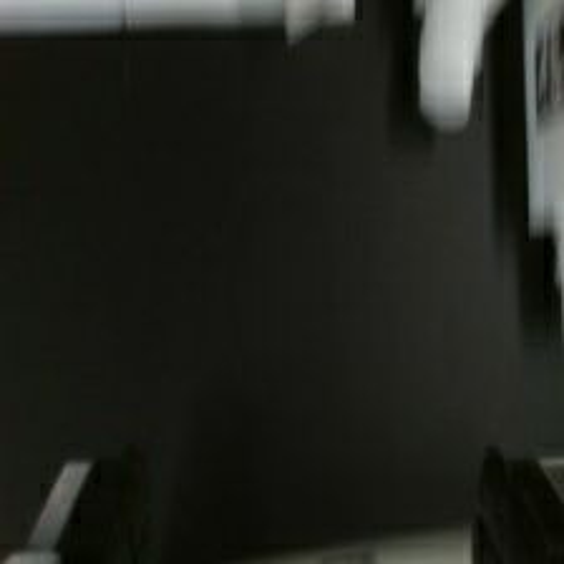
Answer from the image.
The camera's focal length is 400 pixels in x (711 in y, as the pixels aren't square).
The distance between the lens and the surface at column 41, row 331 is 16.8 cm.
Taking depth into account, the surface at column 356, row 122 and the surface at column 492, row 86 are 6.4 cm apart.
The range from the camera to the surface at column 497, row 147 is 18.2 cm.
The surface at column 41, row 331 and the surface at column 497, row 147 sit about 20.5 cm from each other.
By my estimate, the surface at column 356, row 122 is 17.9 cm from the camera.
The range from the camera to the surface at column 86, row 391 is 16.8 cm.
The segment joining the surface at column 122, row 91 and the surface at column 86, row 391 has a length of 7.4 cm.
